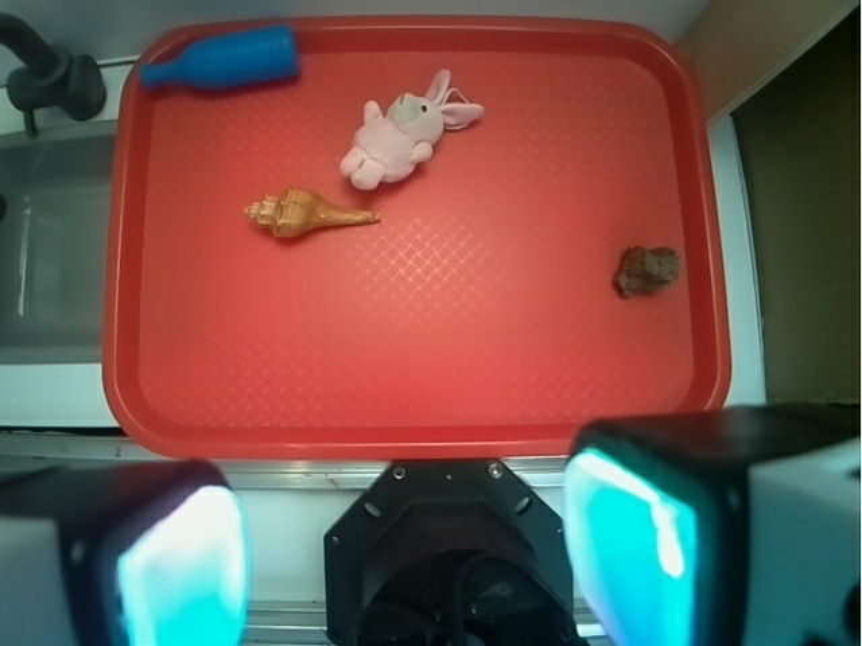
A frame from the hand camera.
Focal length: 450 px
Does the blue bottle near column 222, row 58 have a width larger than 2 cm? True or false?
True.
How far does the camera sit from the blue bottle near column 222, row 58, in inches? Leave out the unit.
11.2
